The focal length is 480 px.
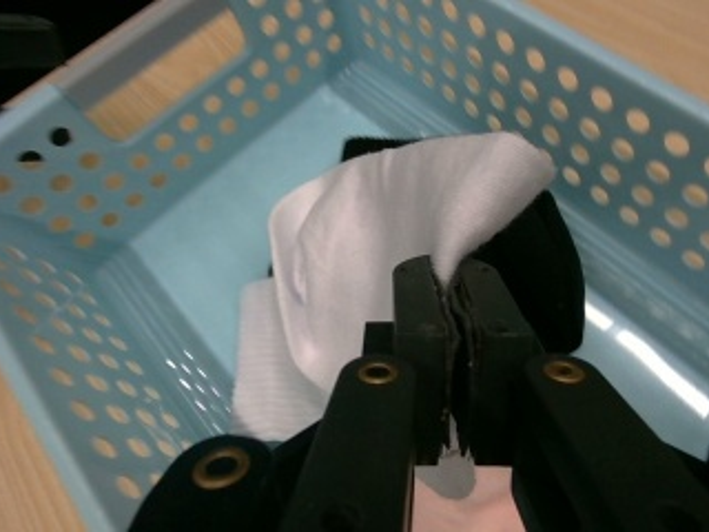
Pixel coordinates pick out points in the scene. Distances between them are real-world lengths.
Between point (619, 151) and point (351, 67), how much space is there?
0.164 metres

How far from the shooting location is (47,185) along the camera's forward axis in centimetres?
21.8

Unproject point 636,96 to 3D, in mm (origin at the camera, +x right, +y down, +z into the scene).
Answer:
(94, -57, 152)

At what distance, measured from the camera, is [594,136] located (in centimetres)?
17.8

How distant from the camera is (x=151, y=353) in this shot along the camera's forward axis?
23.5 cm

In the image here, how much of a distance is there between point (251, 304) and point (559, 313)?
0.438ft

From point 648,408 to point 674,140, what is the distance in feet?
0.341

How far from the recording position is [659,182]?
16.7 centimetres

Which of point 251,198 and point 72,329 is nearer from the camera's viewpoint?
point 72,329

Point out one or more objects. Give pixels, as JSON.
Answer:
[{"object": "white sock", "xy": [373, 238]}]

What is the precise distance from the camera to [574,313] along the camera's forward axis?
0.185m

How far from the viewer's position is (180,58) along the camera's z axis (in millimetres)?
320

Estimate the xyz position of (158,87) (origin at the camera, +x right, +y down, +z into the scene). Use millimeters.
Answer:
(-123, -113, 315)

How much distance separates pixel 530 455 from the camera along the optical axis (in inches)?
2.75

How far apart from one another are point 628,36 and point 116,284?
12.14 inches

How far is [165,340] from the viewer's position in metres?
0.238

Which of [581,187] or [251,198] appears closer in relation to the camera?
[581,187]
